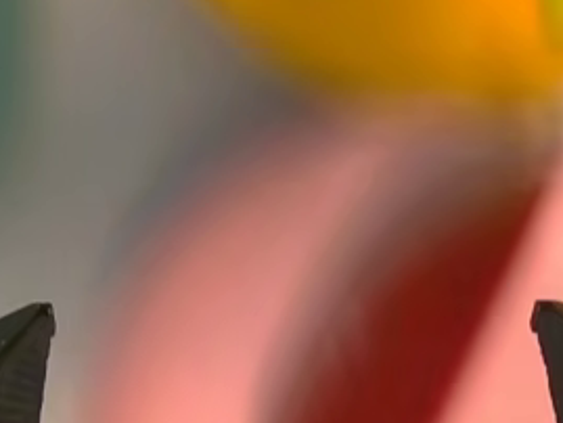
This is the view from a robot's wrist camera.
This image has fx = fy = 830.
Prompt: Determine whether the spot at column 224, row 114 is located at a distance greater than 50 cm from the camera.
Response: no

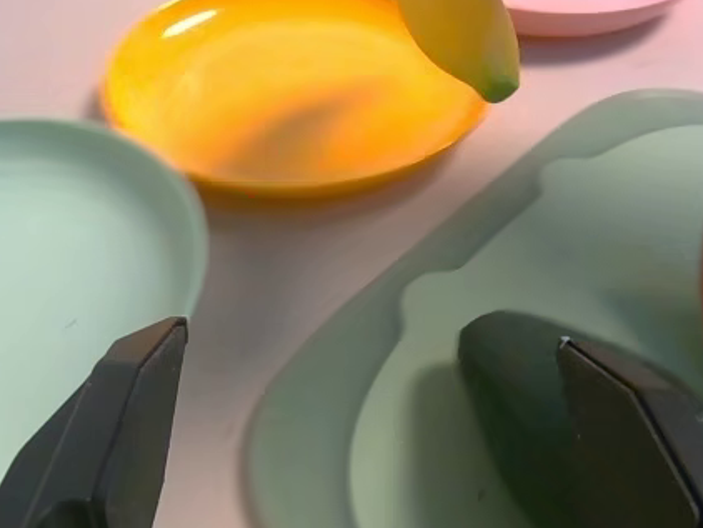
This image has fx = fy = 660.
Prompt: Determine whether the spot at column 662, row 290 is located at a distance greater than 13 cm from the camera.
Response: yes

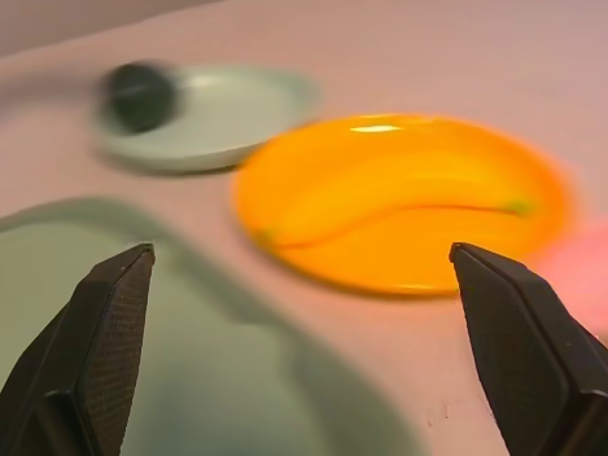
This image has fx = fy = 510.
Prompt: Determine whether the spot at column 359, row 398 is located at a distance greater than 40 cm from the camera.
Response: no

